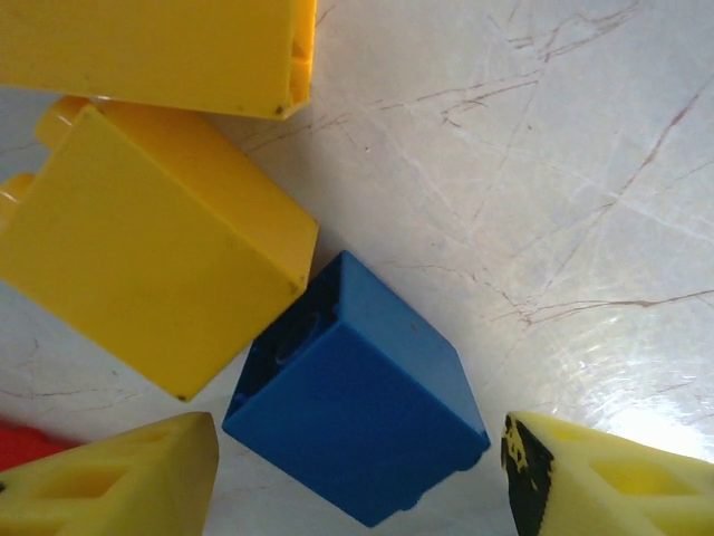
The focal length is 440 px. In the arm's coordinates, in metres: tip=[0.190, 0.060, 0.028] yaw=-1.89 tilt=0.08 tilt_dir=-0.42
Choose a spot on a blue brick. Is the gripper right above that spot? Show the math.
Blue brick: at (357, 430)
Spot straight below the gripper: (358, 434)
Offset right in the picture ≈ -0.001 m
Offset up in the picture ≈ 0.011 m
Picture right, in the arm's axes = (cos(yaw), sin(yaw)) = (cos(-1.89), sin(-1.89)) = (-0.314, -0.949)
Picture up, in the arm's axes = (-sin(yaw), cos(yaw)) = (0.949, -0.314)
Move = offset right * picture right + offset up * picture up = -0.001 * (-0.314, -0.949) + 0.011 * (0.949, -0.314) = (0.011, -0.003) m
Target = tip + move = (0.190, 0.060) + (0.011, -0.003) = (0.201, 0.057) m
Distance to move = sqrt(0.011^2 + (-0.003)^2) = 0.011 m
Lined up (within 0.02 m)? 0.011 < 0.02, so yes
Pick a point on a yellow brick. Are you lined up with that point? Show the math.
Yellow brick: at (156, 246)
Spot straight below the gripper: (358, 434)
Offset right in the picture ≈ -0.029 m
Offset up in the picture ≈ 0.047 m
Picture right, in the arm's axes = (cos(yaw), sin(yaw)) = (cos(-1.89), sin(-1.89)) = (-0.314, -0.949)
Picture up, in the arm's axes = (-sin(yaw), cos(yaw)) = (0.949, -0.314)
Move = offset right * picture right + offset up * picture up = -0.029 * (-0.314, -0.949) + 0.047 * (0.949, -0.314) = (0.054, 0.013) m
Target = tip + move = (0.190, 0.060) + (0.054, 0.013) = (0.244, 0.073) m
Distance to move = sqrt(0.054^2 + 0.013^2) = 0.056 m
Lined up (within 0.02 m)? 0.056 >= 0.02, so no
